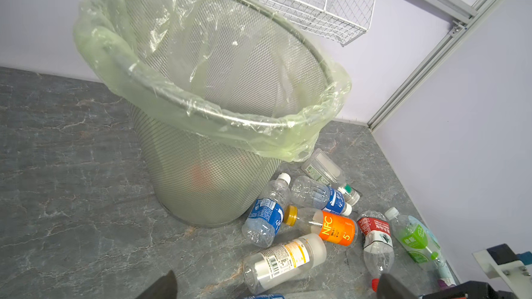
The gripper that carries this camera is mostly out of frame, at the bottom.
Input: How far away from the viewer does the white-capped bottle at column 272, row 266 sit in metres?
Output: Around 0.338 m.
